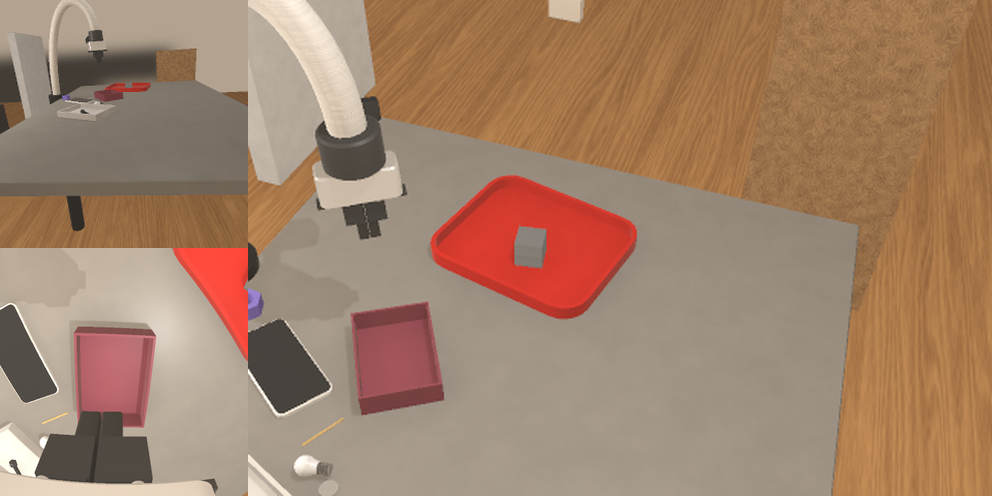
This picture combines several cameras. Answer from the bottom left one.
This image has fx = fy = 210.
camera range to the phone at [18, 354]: 277 millimeters
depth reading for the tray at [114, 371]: 302 millimeters
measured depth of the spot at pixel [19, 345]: 272 millimeters
